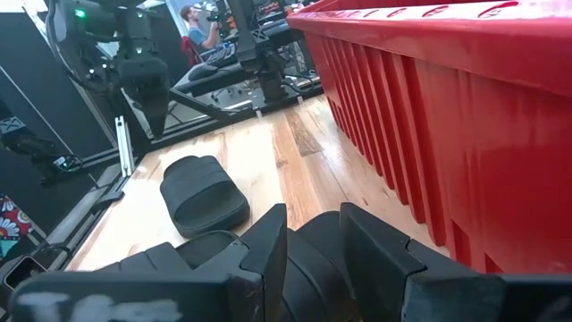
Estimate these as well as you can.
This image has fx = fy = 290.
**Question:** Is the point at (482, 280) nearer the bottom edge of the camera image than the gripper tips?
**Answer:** yes

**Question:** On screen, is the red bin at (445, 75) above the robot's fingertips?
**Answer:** yes

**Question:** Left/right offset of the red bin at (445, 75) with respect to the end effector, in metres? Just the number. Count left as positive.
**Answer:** -0.066

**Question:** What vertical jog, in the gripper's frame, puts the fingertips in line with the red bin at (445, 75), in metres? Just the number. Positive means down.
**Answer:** -0.046

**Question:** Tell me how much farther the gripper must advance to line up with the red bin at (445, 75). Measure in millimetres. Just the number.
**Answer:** 50

